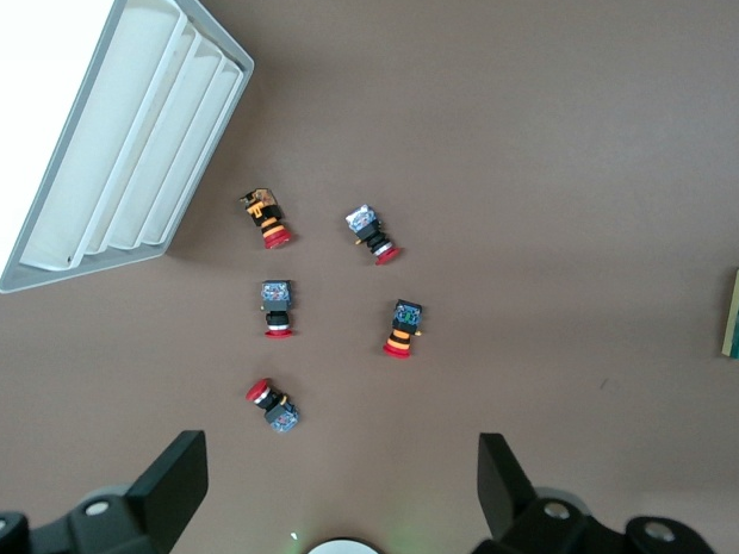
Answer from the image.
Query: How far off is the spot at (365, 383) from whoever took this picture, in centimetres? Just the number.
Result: 66.0
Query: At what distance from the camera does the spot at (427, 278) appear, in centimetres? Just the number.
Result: 63.4
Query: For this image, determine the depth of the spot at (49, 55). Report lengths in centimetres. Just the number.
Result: 33.4
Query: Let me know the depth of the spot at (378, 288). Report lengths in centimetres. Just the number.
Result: 63.8
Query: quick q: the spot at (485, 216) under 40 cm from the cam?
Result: No.
